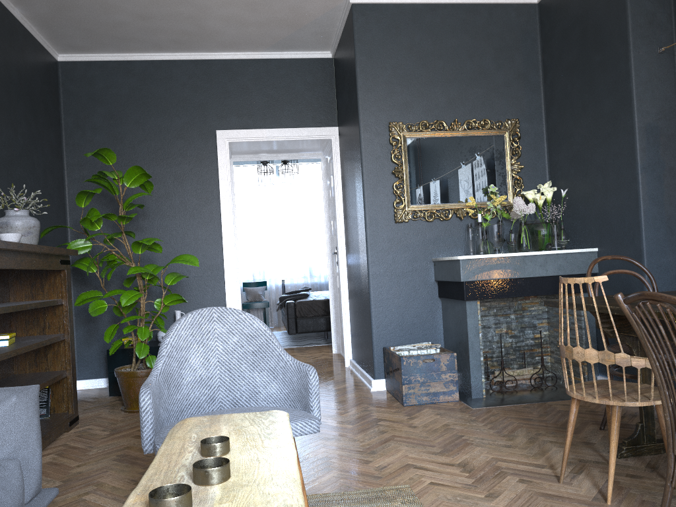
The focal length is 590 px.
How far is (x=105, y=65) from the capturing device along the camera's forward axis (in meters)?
5.31

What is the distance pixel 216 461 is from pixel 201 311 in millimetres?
1258

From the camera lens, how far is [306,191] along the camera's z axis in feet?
33.1

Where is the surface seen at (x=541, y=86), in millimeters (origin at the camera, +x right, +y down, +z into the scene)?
(1618, -1404, 4651)

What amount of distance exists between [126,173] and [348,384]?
233cm

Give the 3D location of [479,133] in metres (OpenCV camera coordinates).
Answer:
(1.10, -1.00, 4.54)

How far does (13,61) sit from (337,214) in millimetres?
2875

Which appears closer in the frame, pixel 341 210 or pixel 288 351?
pixel 341 210

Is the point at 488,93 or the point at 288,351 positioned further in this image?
the point at 288,351

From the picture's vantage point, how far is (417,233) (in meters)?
4.50

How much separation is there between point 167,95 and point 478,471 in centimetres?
432

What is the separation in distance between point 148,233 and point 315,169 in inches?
202

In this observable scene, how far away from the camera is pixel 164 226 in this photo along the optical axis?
17.6 ft

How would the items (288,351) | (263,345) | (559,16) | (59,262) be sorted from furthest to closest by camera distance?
1. (288,351)
2. (559,16)
3. (59,262)
4. (263,345)

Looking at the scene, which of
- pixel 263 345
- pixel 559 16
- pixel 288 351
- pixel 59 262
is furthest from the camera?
pixel 288 351

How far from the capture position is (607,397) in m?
2.27

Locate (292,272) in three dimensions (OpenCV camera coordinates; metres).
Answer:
(-0.77, 0.17, 10.01)

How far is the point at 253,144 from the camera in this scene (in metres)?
5.89

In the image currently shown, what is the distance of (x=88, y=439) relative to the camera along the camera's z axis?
3.51 meters

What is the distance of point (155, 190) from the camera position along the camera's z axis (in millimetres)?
5352

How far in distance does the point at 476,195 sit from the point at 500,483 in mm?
2581

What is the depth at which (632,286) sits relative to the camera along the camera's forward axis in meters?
3.68

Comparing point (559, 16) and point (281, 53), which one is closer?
point (559, 16)
